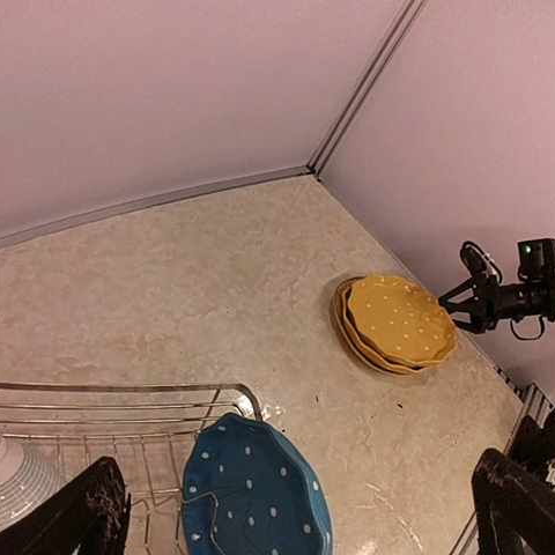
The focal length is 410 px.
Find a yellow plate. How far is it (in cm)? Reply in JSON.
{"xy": [400, 318], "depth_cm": 65.3}
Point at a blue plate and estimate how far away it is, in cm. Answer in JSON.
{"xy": [253, 500], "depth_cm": 30.0}
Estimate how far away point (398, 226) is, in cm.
90.6
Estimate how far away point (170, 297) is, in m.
0.55
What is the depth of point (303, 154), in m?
0.92
